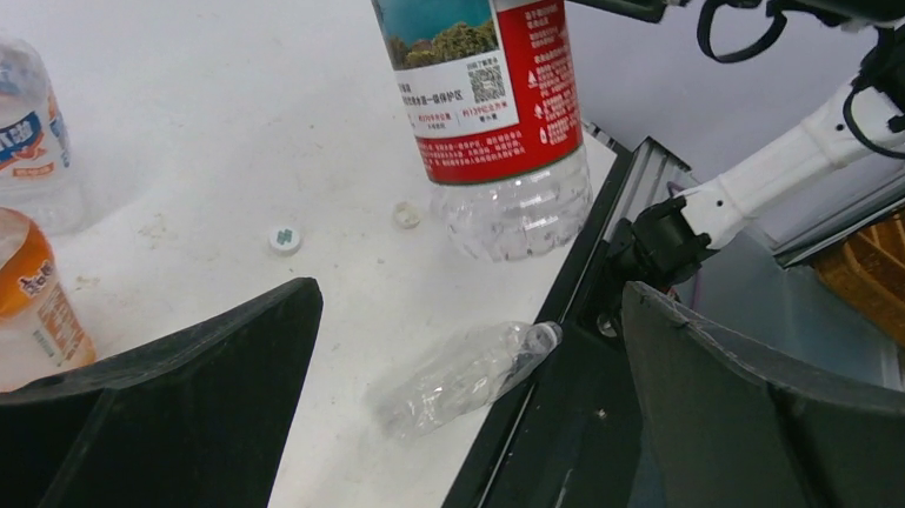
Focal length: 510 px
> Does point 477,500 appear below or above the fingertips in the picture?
below
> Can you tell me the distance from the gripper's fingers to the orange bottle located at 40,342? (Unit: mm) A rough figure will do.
298
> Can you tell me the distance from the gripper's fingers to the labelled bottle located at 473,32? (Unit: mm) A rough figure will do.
81
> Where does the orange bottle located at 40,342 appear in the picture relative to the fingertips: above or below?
below
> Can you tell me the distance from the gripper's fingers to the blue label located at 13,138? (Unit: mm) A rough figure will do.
352
